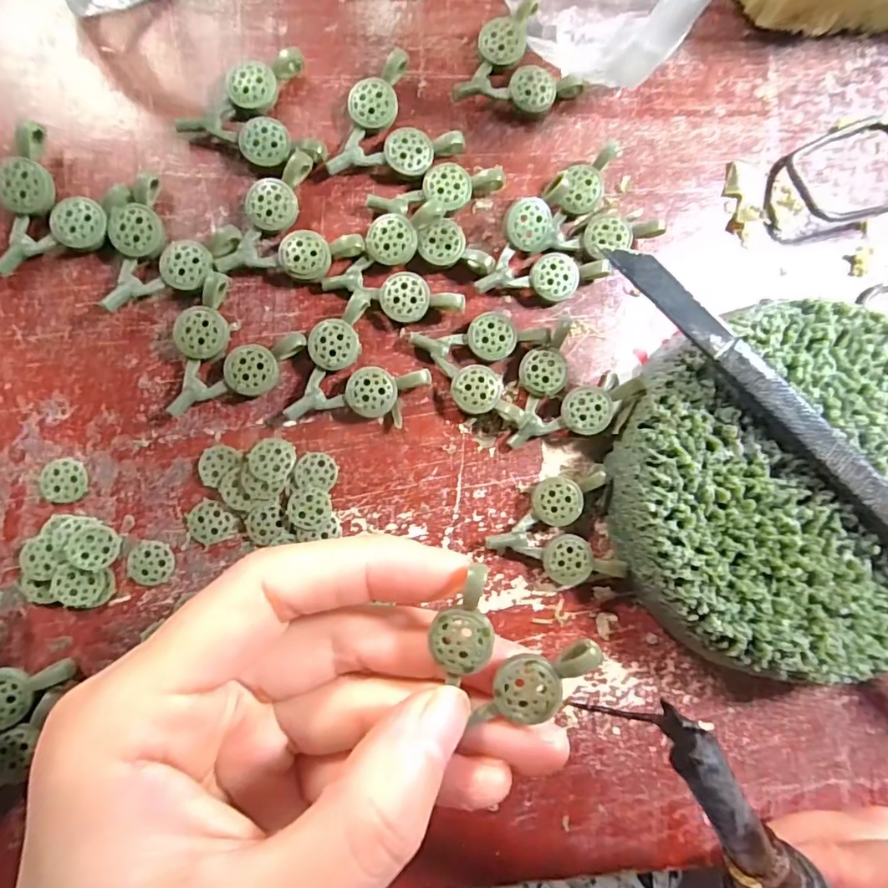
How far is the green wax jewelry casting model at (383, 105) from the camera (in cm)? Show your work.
Endpoints: (403, 50), (329, 174)
True span ≈ 4.2 cm
Span in pixels = √((403 - 329)² + (174 - 50)²) = 144 px
Focal length ≈ 520 px
Depth = focal length · true span / span in pixels = 520 · 4.2 / 144 = 15.2 cm
